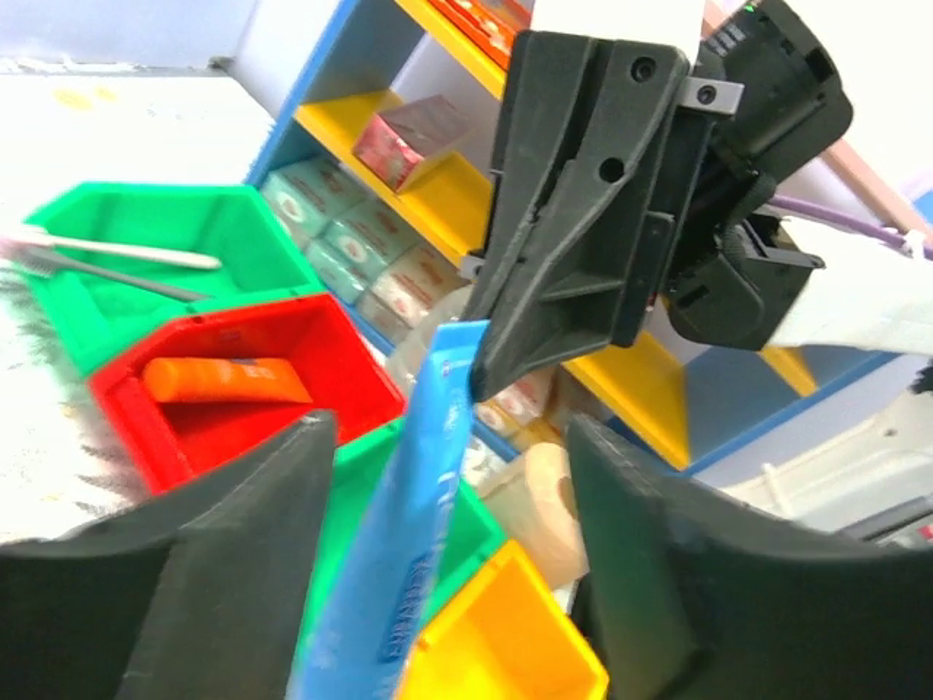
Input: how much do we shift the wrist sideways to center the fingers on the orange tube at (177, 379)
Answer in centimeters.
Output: left by 17.3
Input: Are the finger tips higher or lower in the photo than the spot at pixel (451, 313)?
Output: lower
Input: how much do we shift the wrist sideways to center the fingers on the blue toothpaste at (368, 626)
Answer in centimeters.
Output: left by 2.0
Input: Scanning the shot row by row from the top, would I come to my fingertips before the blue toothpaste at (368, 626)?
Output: yes
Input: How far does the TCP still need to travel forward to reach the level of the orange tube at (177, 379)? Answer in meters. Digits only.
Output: 0.132
